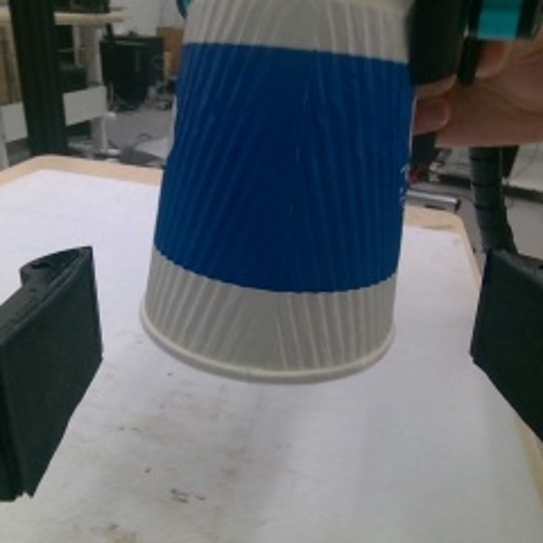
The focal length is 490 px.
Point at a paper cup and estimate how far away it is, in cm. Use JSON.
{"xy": [270, 299], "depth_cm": 11.2}
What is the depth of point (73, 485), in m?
0.224
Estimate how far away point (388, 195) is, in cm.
11.5
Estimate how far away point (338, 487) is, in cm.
23.1
